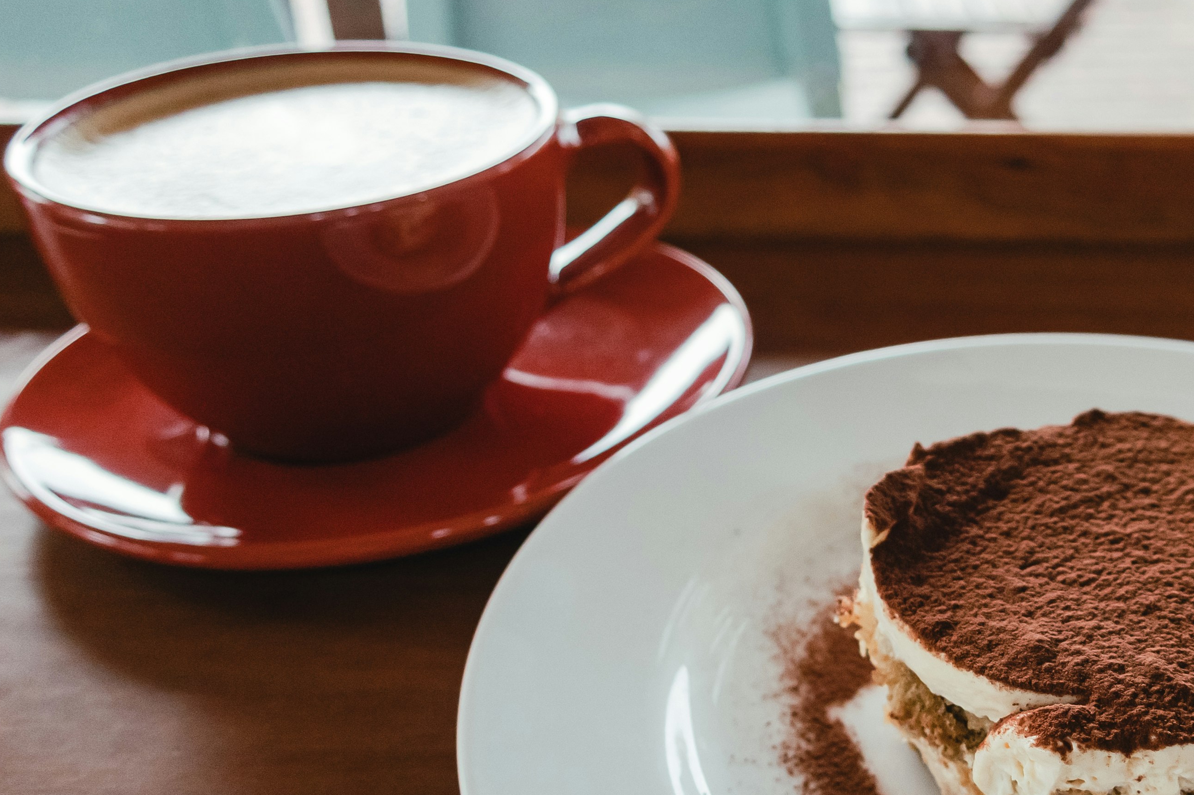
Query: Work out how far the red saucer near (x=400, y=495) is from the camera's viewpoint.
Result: About 30.3 cm from the camera.
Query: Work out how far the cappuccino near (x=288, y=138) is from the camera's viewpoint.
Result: About 31.3 cm from the camera.
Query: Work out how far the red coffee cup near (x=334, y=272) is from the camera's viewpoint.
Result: About 27.6 cm from the camera.
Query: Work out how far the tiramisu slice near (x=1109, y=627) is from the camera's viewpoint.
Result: About 25.8 cm from the camera.
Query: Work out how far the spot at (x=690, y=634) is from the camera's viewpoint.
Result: About 27.5 cm from the camera.
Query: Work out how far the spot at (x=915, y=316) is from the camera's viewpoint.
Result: About 37.9 cm from the camera.
